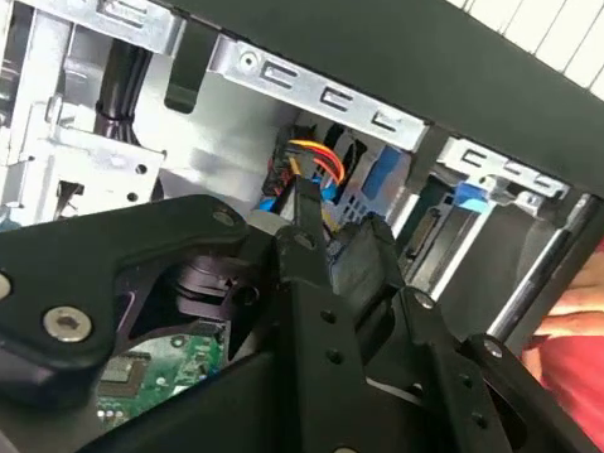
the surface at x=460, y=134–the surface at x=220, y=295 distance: 12.2cm
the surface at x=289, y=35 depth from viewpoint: 15.1cm
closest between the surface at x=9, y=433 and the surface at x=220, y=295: the surface at x=9, y=433
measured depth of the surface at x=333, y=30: 15.5cm
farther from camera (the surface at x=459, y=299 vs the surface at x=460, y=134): the surface at x=459, y=299
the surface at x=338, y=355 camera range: 8.2cm
